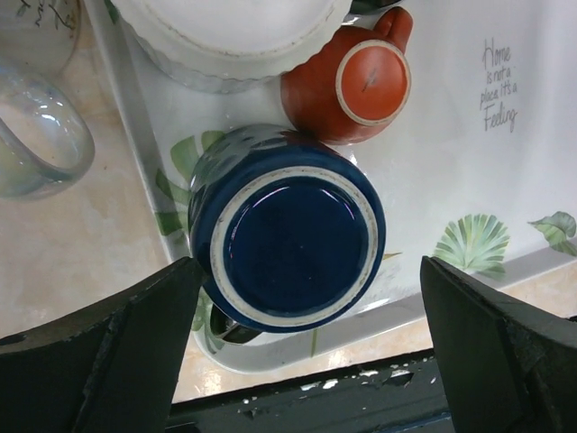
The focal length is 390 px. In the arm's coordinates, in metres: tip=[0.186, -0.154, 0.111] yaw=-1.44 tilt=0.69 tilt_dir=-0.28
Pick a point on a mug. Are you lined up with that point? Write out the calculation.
Mug: at (287, 230)
Where the gripper would land if it went straight down: (301, 259)
Error right in the picture ≈ -0.005 m
Error up in the picture ≈ 0.013 m
Picture right, in the arm's axes = (cos(yaw), sin(yaw)) = (cos(-1.44), sin(-1.44)) = (0.130, -0.991)
Picture up, in the arm's axes = (-sin(yaw), cos(yaw)) = (0.991, 0.130)
Move = error right * picture right + error up * picture up = -0.005 * (0.130, -0.991) + 0.013 * (0.991, 0.130) = (0.012, 0.007) m
New position = tip + move = (0.186, -0.154) + (0.012, 0.007) = (0.198, -0.147) m
Length of the move = sqrt(0.012^2 + 0.007^2) = 0.014 m
Lined up (within 0.02 m)? 0.014 < 0.02, so yes
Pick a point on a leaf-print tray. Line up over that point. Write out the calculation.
Leaf-print tray: at (523, 166)
Where the gripper would land if it went straight down: (301, 259)
Error right in the picture ≈ 0.199 m
Error up in the picture ≈ 0.022 m
Picture right, in the arm's axes = (cos(yaw), sin(yaw)) = (cos(-1.44), sin(-1.44)) = (0.130, -0.991)
Picture up, in the arm's axes = (-sin(yaw), cos(yaw)) = (0.991, 0.130)
Move = error right * picture right + error up * picture up = 0.199 * (0.130, -0.991) + 0.022 * (0.991, 0.130) = (0.048, -0.194) m
New position = tip + move = (0.186, -0.154) + (0.048, -0.194) = (0.234, -0.348) m
Length of the move = sqrt(0.048^2 + (-0.194)^2) = 0.200 m
Lined up to begin with (within 0.02 m)? 0.200 >= 0.02, so no
